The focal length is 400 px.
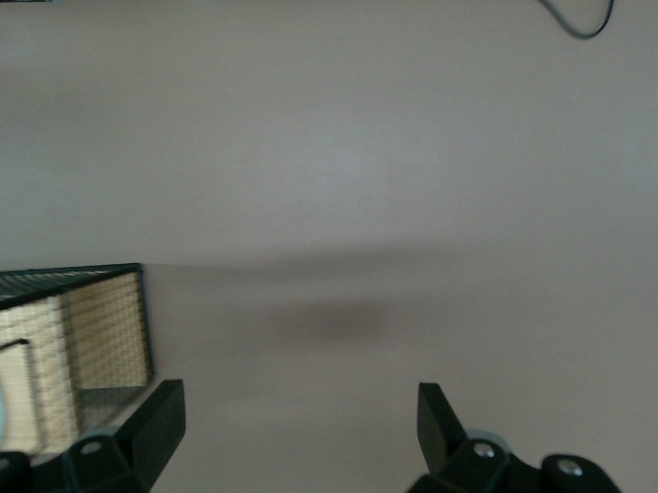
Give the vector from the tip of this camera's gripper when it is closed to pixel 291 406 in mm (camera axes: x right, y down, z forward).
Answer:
(-43, 151, 364)

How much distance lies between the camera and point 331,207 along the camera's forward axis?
501 mm

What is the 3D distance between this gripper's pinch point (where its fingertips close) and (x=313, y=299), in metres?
0.349

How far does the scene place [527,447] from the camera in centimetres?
52.6

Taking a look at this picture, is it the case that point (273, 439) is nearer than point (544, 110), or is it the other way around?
point (544, 110)

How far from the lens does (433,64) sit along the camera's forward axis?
0.480 meters

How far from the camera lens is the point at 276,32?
481 mm

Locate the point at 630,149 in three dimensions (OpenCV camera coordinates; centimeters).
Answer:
(36.8, -12.2, 48.5)

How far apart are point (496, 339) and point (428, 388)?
419 mm

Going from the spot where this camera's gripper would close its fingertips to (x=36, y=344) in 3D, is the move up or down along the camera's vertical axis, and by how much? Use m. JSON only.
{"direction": "down", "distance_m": 0.029}

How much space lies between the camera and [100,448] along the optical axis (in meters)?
0.106

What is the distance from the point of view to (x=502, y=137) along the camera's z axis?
0.487 meters

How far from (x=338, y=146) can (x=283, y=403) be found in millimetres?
342

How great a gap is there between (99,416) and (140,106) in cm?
36.7

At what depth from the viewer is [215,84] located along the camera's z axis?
489 millimetres

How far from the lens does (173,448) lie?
0.141 metres

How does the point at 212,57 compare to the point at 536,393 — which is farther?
the point at 536,393

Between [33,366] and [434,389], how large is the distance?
38.7cm

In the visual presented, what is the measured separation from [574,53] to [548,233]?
8.60 inches

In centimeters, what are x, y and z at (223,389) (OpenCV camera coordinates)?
(-14.4, 18.9, 52.8)

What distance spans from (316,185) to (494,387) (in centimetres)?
35.1

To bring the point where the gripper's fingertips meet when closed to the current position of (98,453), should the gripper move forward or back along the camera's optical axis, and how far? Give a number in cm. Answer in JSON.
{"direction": "back", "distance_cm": 6.1}

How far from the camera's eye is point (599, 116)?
48.2 cm

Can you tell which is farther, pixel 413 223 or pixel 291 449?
pixel 291 449

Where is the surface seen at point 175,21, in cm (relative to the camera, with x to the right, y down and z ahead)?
(-19.1, -27.8, 48.2)
